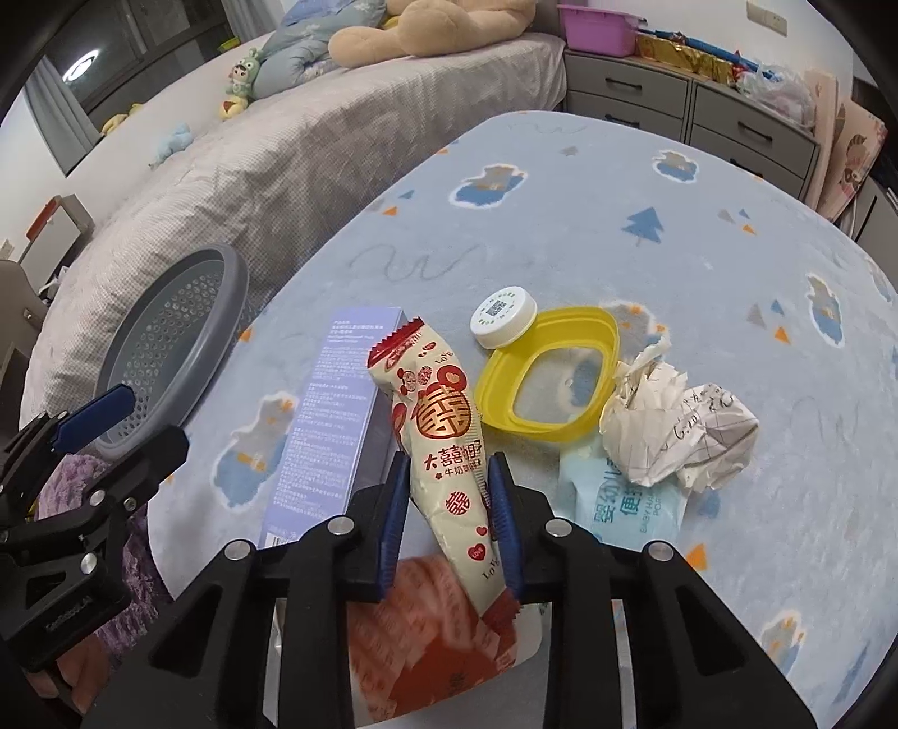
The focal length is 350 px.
In the camera's view, which way would the wipes pack need to slide to line up with the red-and-cream snack wrapper: right or left?
left

In a depth map where nearer surfaces are rendered brighter, which of the red-and-cream snack wrapper or the white cap at <503, 314> would appear darker?
the white cap

To slide the yellow lid horizontally in the image until it touches the red-and-cream snack wrapper, which way does the yellow lid move, left or right?
left

Swinging the camera right or left: which one points it more away from the wipes pack?
left

If the two were slid sideways, each keeping its distance from the camera, until they overlapped in the picture, which of the white cap at <503, 314> or the red-and-cream snack wrapper would be partly hidden?
the white cap

